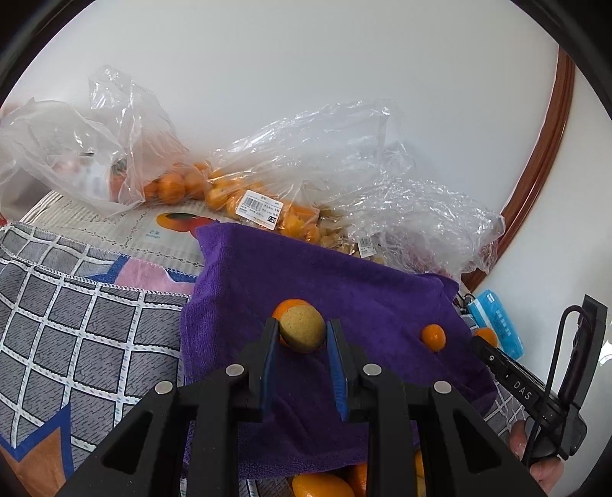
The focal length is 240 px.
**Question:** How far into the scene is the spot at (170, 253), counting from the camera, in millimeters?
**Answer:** 204

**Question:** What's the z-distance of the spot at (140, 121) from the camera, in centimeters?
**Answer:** 12.2

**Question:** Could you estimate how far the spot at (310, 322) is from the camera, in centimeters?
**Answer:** 16.5

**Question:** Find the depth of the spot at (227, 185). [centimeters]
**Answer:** 28.6

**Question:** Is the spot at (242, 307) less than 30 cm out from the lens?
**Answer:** yep

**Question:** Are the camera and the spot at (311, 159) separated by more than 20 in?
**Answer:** nope

